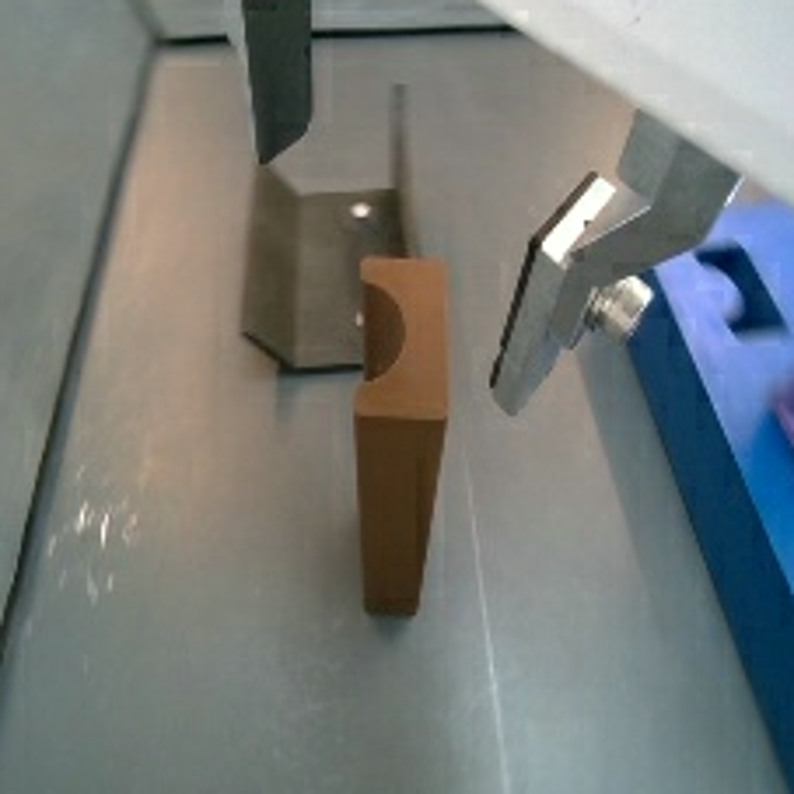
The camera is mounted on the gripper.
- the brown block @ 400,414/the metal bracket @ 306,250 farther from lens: The metal bracket.
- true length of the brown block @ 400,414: 150 millimetres.
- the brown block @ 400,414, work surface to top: 150 millimetres.
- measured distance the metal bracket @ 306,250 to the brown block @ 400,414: 242 millimetres.
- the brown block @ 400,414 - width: 25 millimetres.
